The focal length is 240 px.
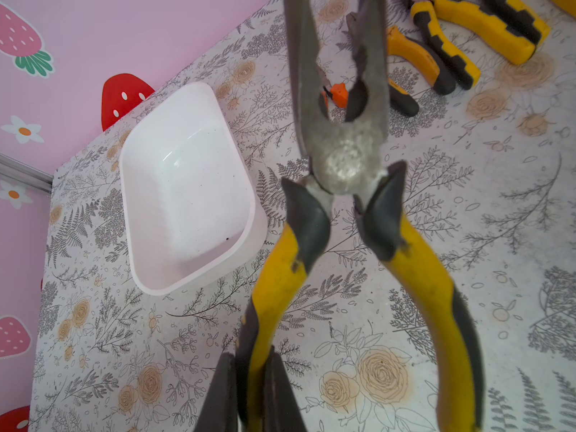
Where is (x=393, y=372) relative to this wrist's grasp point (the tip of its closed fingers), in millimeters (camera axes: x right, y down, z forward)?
(95, 65, 110)

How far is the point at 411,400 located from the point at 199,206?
0.285 meters

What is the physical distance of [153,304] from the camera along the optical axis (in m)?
0.295

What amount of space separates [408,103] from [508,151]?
0.288ft

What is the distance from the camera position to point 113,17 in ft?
1.208

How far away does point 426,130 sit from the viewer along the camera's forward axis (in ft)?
0.834

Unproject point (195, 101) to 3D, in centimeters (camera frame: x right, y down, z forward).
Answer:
(-12.6, -14.3, 31.5)

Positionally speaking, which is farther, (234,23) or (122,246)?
(234,23)

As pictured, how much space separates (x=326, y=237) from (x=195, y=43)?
50.6 cm

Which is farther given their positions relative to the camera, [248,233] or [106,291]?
[106,291]

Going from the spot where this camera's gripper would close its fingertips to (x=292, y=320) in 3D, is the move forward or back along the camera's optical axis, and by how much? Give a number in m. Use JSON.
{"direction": "forward", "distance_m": 0.144}

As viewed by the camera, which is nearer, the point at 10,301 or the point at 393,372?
the point at 393,372

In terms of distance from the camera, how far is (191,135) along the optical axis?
1.160ft

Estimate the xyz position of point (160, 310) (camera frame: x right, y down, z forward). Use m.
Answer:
(-0.166, 0.114, 0.290)

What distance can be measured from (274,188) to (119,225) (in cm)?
27.2

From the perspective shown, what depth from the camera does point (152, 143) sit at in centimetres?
33.3

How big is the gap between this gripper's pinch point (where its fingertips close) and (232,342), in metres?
0.178

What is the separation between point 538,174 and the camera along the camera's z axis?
21.7cm

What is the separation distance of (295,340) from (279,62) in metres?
0.334

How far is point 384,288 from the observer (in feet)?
0.732

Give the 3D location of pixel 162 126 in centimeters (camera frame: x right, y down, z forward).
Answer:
(-17.8, -11.7, 32.4)

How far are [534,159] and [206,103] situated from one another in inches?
13.33

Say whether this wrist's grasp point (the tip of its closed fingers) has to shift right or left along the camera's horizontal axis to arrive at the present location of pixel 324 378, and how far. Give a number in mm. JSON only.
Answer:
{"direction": "right", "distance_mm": 42}

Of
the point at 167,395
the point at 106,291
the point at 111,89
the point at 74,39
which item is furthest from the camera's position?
the point at 111,89

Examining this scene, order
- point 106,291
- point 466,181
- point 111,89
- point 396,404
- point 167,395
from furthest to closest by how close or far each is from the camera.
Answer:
point 111,89, point 106,291, point 167,395, point 466,181, point 396,404

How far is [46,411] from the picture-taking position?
0.982ft

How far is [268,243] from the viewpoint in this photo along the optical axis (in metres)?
0.266
